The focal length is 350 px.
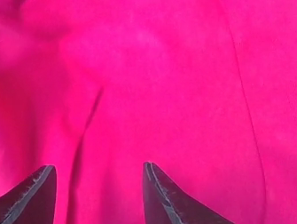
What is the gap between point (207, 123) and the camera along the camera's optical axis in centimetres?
18.5

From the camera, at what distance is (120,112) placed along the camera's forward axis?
0.201m

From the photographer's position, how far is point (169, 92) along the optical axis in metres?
0.192

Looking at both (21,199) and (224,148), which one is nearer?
(21,199)

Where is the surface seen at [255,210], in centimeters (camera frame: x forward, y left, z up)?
(17.6, -5.2, -4.8)

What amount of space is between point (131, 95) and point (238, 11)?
70 mm

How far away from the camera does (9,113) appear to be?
0.218 meters

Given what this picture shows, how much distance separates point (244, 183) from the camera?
179 mm

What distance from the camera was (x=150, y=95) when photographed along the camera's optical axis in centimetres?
19.6

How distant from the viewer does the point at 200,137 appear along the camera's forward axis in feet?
0.611

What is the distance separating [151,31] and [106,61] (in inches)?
1.21

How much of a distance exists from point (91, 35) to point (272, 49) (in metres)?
0.100

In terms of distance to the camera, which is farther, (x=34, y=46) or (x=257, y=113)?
(x=34, y=46)

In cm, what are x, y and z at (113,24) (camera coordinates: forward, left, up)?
(20.3, 2.0, 5.0)

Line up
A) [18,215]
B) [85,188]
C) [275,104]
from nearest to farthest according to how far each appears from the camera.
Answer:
[18,215] → [275,104] → [85,188]

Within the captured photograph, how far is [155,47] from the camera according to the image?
19.6 centimetres

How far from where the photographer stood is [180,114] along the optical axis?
0.623 ft

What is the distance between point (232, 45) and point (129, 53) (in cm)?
5.6

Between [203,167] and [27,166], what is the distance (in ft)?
0.357

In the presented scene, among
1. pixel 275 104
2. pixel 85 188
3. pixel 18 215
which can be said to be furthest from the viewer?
pixel 85 188

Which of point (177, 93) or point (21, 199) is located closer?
point (21, 199)

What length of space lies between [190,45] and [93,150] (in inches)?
3.16

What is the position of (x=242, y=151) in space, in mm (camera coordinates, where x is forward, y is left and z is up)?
(180, -46, -20)
